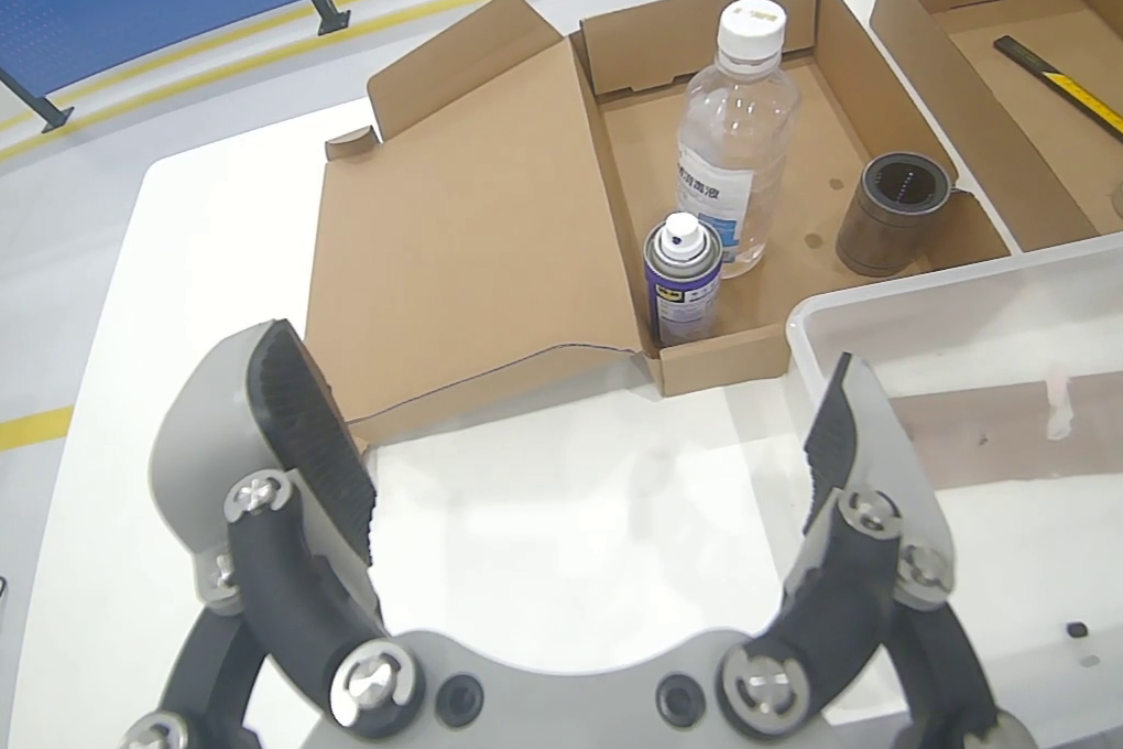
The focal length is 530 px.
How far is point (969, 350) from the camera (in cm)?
33.2
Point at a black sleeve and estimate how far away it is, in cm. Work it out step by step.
Location: (892, 213)
Edges: (852, 199), (926, 230)
Size in the image = √((926 - 852)² + (230 - 199)²) = 80 px
Physical size ≈ 4.7 cm
Depth = focal length × physical size / size in the image = 530 × 4.7 / 80 = 31.1 cm
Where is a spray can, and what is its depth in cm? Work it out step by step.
Location: (684, 280)
Edges: (646, 279), (720, 279)
Size in the image = 720 - 646 = 74 px
Physical size ≈ 4.1 cm
Depth = focal length × physical size / size in the image = 530 × 4.1 / 74 = 29.4 cm
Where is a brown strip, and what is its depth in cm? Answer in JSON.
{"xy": [1065, 430], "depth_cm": 30.0}
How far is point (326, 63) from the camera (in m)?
2.145
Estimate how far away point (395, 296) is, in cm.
40.8
